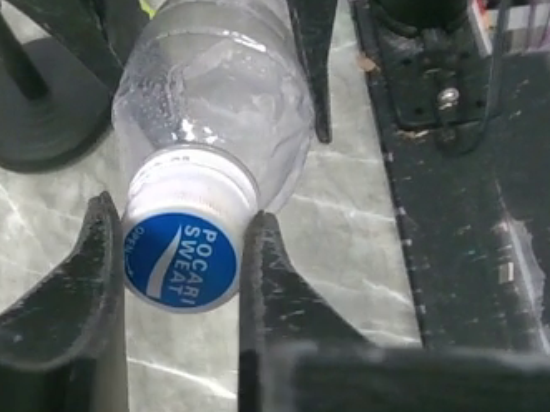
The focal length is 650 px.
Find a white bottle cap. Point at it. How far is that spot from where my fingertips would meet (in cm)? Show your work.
Where the fingertips would meet: pixel (201, 224), depth ≈ 14.9 cm
White bottle cap: pixel (193, 200), depth ≈ 13.5 cm
Forward = object depth − fingertip depth = 13.5 − 14.9 = -1.4 cm
Right of the fingertips ≈ -0.1 cm
Down from the fingertips ≈ -0.7 cm
Straight-line distance = √(forward² + right² + down²) = √((-1.4)² + (-0.1)² + (-0.7)²) = 1.6 cm
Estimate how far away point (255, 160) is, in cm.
16.5
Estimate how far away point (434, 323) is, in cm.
37.0
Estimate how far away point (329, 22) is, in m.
0.200
